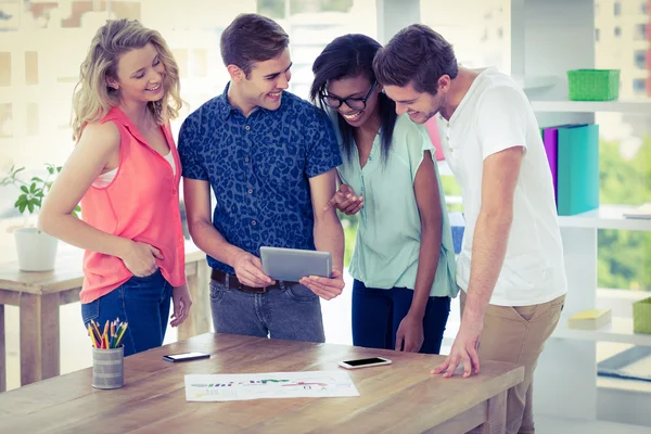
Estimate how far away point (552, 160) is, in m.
3.750
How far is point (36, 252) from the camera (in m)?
3.986
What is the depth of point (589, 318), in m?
3.828
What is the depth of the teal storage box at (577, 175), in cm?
382.0
